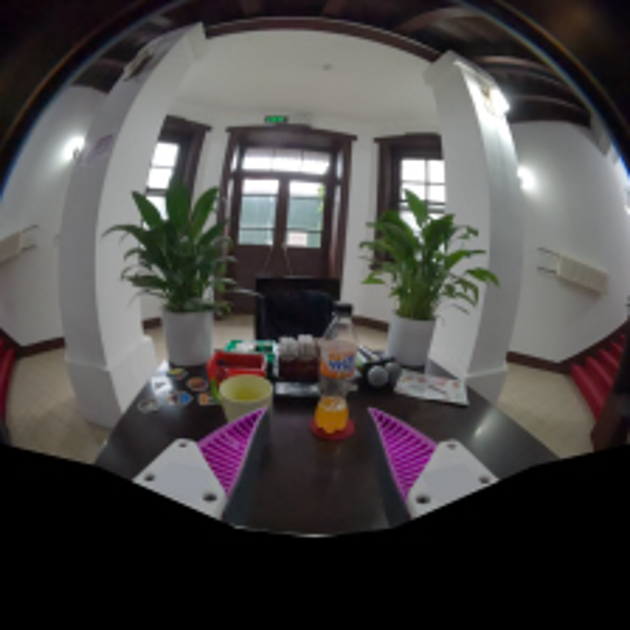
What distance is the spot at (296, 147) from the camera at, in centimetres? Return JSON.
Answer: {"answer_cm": 337.5}
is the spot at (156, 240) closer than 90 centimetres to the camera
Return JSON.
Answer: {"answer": true}
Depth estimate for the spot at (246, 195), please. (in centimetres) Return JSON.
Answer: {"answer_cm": 346.2}
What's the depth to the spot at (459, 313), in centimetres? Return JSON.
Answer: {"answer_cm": 132.0}
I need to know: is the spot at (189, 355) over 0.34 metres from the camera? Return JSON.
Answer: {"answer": true}
